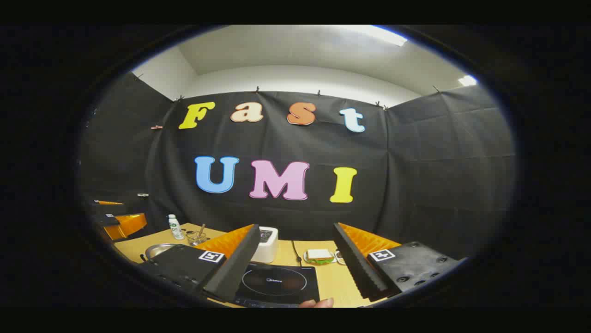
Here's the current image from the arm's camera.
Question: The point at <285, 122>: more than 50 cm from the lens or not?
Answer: Yes

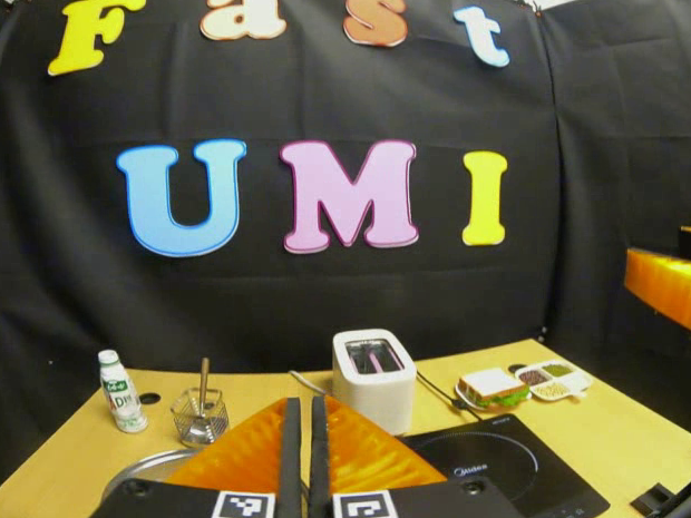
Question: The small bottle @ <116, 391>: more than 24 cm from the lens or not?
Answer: Yes

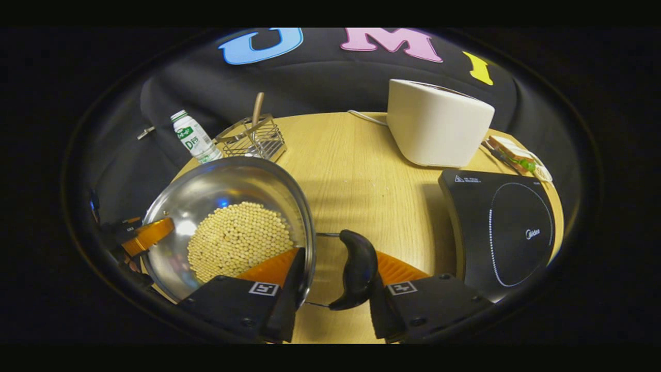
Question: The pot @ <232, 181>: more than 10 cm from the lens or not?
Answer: Yes

